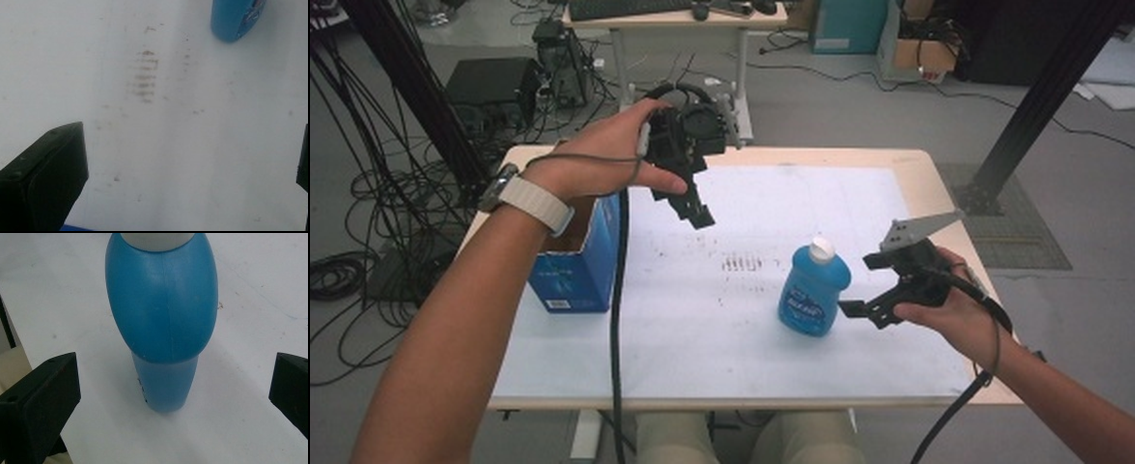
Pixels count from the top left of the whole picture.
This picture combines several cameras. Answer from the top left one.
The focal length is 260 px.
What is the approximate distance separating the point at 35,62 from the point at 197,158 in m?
0.276

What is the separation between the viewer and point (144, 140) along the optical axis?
35.9 centimetres

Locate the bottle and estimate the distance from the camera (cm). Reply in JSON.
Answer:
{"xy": [239, 5], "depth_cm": 23.1}

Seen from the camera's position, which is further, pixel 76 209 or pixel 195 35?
pixel 76 209

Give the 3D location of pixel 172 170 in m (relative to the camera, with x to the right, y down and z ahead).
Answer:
(0.026, 0.076, 0.352)

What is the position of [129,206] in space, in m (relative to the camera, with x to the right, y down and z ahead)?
(-0.034, 0.127, 0.362)

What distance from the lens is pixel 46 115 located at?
1.269ft

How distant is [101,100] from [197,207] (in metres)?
0.199

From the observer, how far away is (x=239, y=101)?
1.107 feet

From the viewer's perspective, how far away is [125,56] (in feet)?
1.201

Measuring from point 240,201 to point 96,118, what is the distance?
0.748 feet

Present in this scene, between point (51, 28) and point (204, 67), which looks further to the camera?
point (51, 28)

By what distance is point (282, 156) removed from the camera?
327mm

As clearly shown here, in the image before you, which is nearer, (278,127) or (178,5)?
(278,127)

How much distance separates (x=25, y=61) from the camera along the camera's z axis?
1.294 ft

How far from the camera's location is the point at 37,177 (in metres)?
0.066

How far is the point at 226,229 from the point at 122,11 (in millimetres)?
331

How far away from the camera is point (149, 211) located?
1.171 feet
